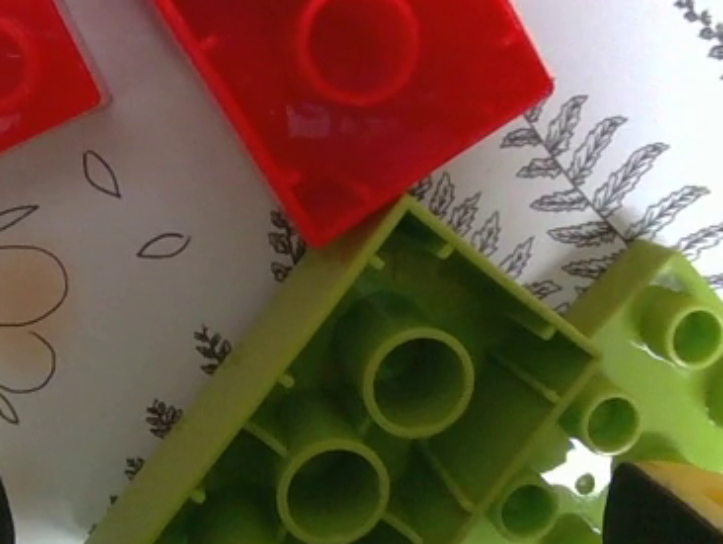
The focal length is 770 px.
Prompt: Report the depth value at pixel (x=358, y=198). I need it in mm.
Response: around 82 mm

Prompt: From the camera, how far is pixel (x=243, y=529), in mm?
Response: around 94 mm

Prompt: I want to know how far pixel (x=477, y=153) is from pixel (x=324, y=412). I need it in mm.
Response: around 41 mm

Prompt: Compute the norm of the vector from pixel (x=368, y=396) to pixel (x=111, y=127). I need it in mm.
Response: around 46 mm

